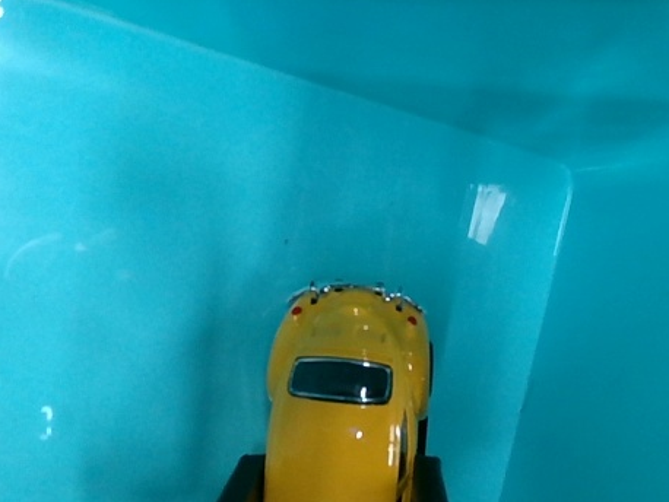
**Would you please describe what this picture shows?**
The picture shows a yellow toy car with a rounded body, seen from above between dark gripper tips inside a glossy turquoise container.

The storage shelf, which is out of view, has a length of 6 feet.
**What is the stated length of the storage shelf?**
6 feet

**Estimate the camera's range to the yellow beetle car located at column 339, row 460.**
roughly 5.3 inches

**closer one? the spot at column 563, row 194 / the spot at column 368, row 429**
the spot at column 368, row 429

